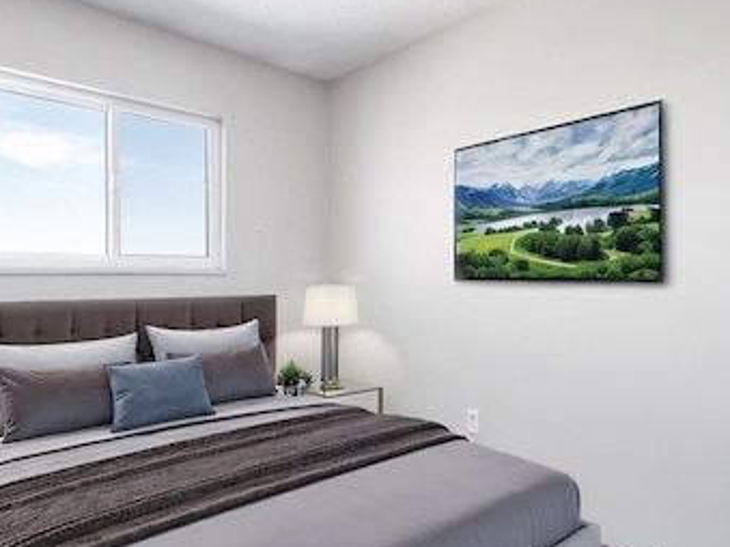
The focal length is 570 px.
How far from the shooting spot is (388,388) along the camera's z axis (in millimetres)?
3768

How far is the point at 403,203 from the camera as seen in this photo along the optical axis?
3685 mm

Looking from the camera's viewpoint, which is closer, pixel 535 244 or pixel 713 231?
pixel 713 231

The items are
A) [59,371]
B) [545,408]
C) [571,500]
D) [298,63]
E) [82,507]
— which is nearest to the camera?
[82,507]

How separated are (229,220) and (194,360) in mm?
1211

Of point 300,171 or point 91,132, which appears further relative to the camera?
point 300,171

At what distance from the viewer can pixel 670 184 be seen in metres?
2.48

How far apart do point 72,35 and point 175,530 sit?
8.78ft

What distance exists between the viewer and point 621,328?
264 centimetres

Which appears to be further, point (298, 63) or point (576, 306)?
point (298, 63)

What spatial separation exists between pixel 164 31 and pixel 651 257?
115 inches

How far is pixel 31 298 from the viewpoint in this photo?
283cm

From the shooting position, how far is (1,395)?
2305mm

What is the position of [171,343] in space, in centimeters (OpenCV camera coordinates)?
(-103, 36, 295)

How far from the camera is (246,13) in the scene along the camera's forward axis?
3.15 m

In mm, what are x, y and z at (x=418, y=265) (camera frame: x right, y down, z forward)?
(329, -53, 3587)

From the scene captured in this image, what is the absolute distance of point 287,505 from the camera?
1.64 m

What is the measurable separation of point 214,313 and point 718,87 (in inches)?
110

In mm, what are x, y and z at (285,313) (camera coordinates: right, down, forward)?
(-567, 273, 3960)

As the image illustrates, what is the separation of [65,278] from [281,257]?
4.62 ft

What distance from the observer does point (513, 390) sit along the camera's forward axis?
10.1ft

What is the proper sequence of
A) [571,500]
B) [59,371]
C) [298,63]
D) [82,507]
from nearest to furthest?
[82,507] → [571,500] → [59,371] → [298,63]

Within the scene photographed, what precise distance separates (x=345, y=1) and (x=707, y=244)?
213 cm
